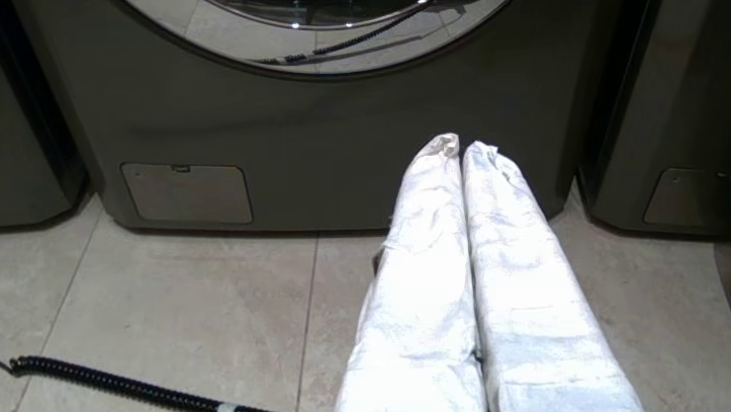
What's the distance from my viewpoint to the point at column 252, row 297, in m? 0.902 m
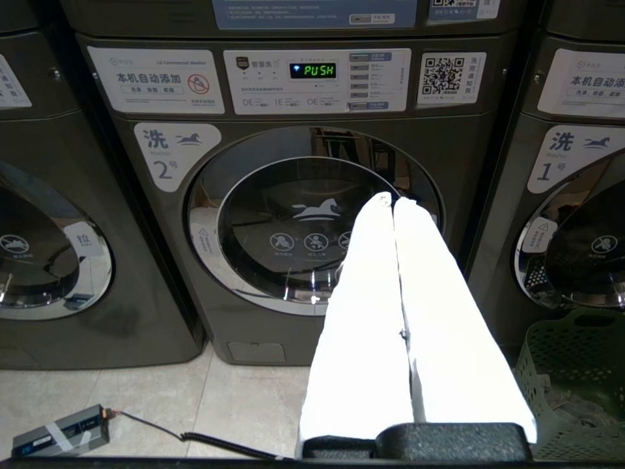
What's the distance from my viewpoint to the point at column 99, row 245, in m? 0.963 m
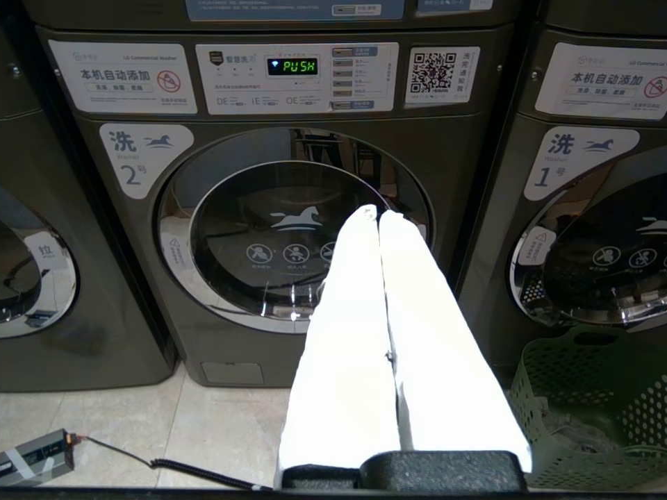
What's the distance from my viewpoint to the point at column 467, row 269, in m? 0.997 m
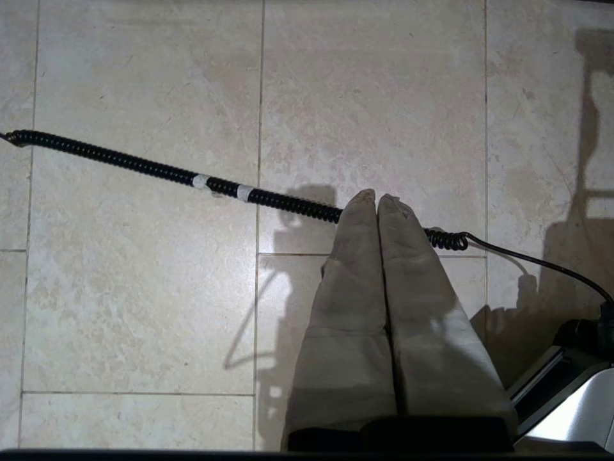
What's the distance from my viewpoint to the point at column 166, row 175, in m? 0.612 m
